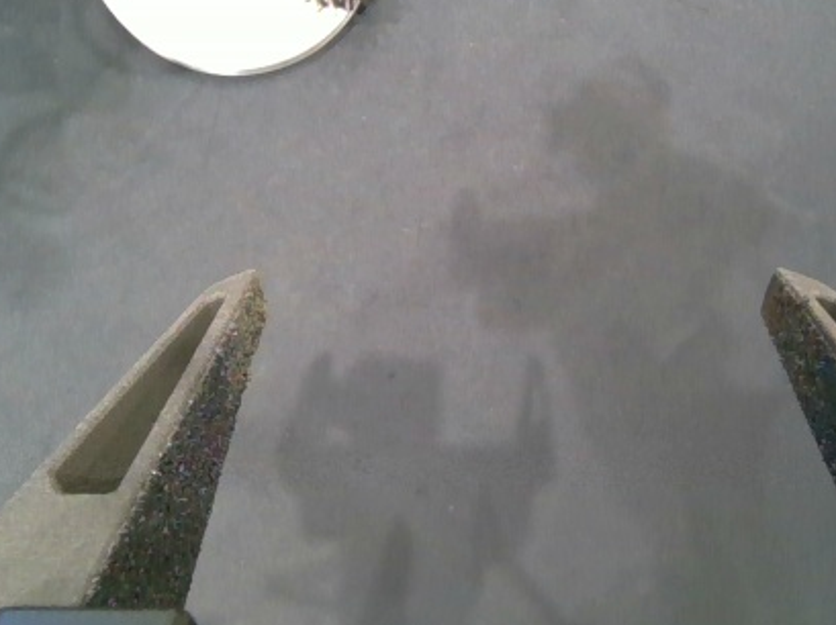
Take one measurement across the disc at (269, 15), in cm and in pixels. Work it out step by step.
Physical size ≈ 11.3 cm
Edges: (113, 15), (354, 15)
Size in pixels = 354 − 113 = 241 px
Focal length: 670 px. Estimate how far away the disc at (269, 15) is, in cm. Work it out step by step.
Distance from the camera = focal length × physical size / size in pixels = 670 × 11.3 / 241 = 31.4 cm
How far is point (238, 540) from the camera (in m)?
0.31
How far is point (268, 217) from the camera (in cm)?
32.0
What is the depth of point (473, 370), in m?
0.32
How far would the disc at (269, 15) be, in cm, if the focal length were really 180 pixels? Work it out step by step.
Distance from the camera = focal length × physical size / size in pixels = 180 × 11.3 / 241 = 8.4 cm
